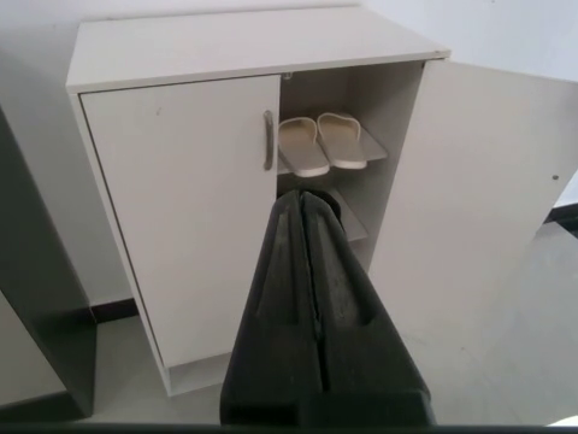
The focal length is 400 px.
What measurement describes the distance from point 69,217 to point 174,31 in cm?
48.5

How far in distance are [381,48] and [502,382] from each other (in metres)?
0.936

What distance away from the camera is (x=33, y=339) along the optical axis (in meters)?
0.676

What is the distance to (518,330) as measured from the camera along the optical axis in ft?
3.849

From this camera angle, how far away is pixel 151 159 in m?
0.528

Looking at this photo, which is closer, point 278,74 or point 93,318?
point 278,74

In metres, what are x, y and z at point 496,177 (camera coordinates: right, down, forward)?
(0.330, -0.062, 0.660)

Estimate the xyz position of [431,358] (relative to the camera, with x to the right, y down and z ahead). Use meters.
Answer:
(0.380, 0.379, 1.091)

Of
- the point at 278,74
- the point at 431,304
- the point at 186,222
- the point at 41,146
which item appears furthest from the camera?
the point at 431,304

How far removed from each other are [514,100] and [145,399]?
980mm

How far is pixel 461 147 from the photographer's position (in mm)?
647

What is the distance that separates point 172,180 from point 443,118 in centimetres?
41.8

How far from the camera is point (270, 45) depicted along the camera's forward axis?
1.876 ft

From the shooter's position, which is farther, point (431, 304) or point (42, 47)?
point (431, 304)

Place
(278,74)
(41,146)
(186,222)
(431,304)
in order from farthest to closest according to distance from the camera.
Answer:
(431,304) → (41,146) → (186,222) → (278,74)

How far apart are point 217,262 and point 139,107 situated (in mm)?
311

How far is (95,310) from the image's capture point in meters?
1.060

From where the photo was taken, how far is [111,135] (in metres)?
0.488

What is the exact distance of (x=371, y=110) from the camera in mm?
782

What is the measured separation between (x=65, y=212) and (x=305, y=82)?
1.912ft

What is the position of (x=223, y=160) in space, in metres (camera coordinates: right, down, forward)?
(-0.094, -0.079, 0.568)

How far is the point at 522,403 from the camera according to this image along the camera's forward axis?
40.88 inches

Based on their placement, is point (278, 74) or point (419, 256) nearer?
point (278, 74)
